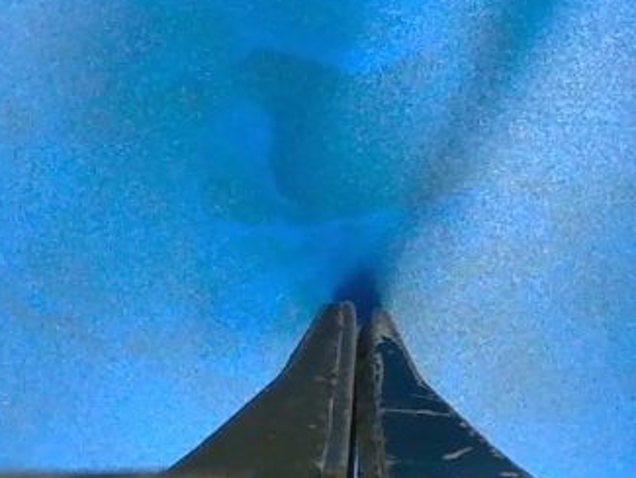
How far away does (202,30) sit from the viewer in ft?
0.422

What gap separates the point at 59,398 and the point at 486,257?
8.2 cm

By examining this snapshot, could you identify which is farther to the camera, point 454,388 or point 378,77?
point 454,388

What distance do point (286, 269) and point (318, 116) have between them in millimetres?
28

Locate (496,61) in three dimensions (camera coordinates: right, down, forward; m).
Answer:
(0.028, -0.028, 0.131)

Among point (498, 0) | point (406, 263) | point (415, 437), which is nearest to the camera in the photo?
point (415, 437)

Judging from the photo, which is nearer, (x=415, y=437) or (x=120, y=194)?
(x=415, y=437)

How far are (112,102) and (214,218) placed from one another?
0.025 m

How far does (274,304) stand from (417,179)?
34mm

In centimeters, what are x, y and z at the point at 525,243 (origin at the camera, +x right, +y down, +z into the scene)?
(3.6, 0.1, 14.5)

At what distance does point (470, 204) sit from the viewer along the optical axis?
14.2 cm

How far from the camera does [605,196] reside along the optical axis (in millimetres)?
141

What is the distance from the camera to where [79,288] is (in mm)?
148

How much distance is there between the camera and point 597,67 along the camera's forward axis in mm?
131

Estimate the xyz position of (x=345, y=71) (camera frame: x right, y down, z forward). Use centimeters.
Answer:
(0.4, -2.6, 13.1)

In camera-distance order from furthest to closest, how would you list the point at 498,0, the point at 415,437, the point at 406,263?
the point at 406,263 → the point at 498,0 → the point at 415,437

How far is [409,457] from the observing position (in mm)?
84

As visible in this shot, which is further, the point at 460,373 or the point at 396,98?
the point at 460,373

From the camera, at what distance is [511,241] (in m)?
0.145

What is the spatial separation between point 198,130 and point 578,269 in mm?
70

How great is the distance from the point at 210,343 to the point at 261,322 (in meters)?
0.010

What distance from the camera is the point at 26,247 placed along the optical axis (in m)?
0.145

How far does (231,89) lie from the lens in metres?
0.133
